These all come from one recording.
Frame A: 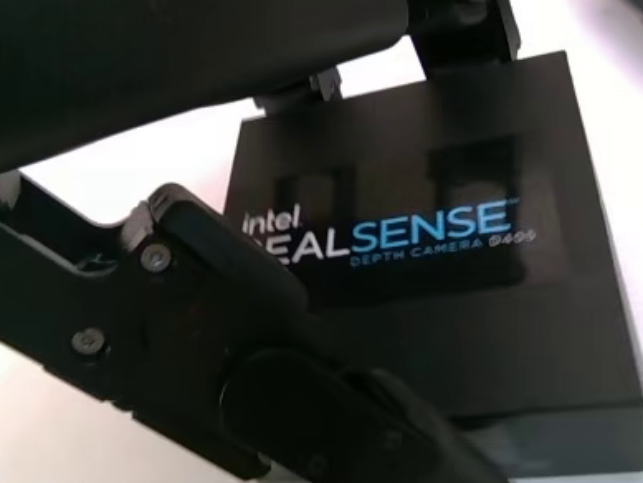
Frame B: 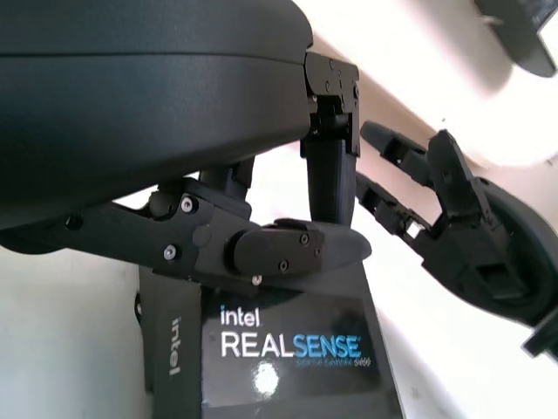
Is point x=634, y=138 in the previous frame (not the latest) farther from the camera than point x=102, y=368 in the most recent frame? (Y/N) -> Y
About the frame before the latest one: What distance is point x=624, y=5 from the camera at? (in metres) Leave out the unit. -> 0.217
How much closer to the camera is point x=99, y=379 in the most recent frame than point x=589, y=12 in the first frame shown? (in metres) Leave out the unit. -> 0.096
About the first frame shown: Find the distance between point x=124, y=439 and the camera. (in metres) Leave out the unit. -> 0.179
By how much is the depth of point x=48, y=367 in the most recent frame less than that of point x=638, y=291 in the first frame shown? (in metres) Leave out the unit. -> 0.037
